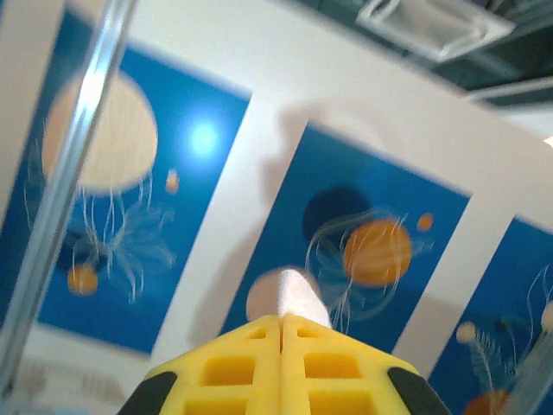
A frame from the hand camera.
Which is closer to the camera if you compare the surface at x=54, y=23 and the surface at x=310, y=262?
surface at x=54, y=23
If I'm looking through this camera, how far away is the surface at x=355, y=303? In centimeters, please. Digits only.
78.6
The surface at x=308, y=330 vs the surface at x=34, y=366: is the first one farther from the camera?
no
